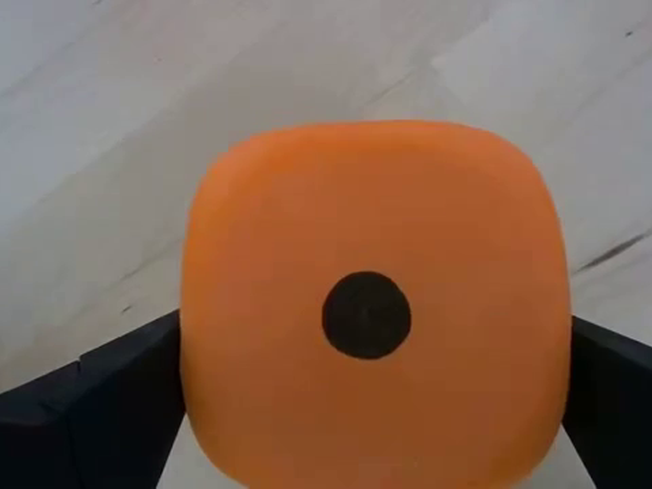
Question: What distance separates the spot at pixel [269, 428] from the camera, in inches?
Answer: Approximately 3.4 in.

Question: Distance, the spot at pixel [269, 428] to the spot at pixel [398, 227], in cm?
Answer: Approximately 4.8 cm.

